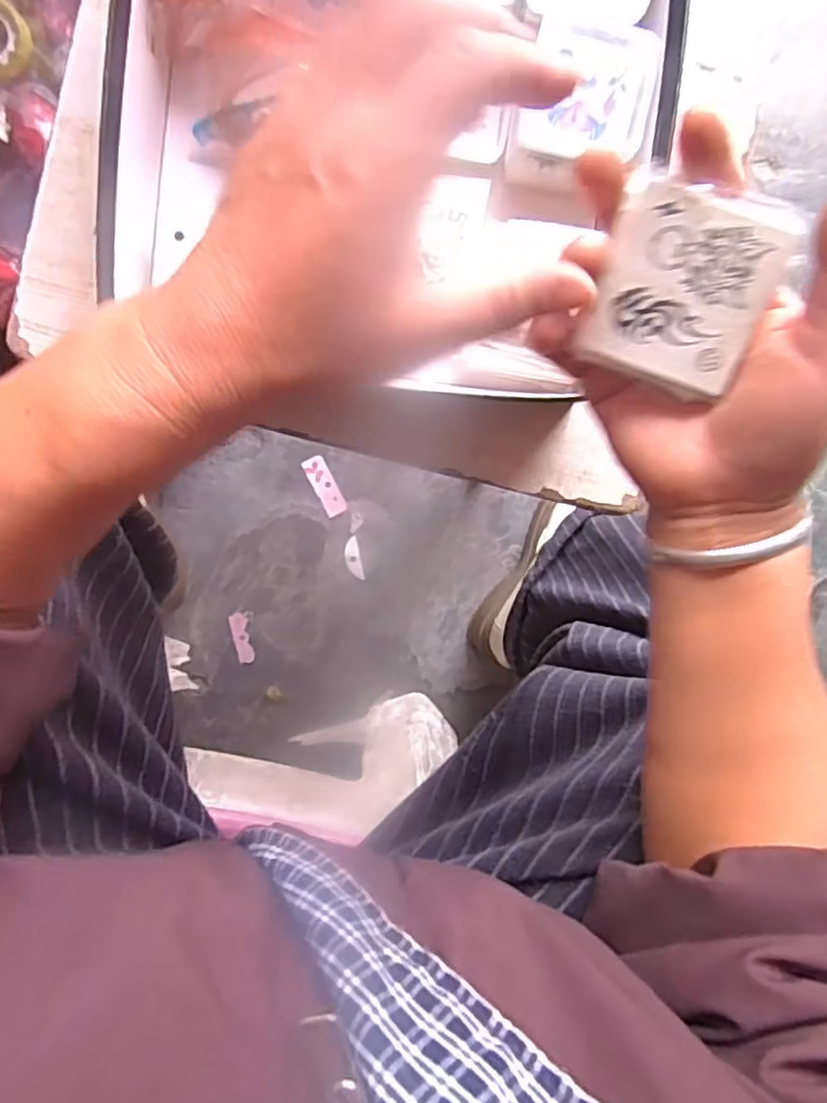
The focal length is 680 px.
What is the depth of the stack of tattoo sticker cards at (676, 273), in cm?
23.6
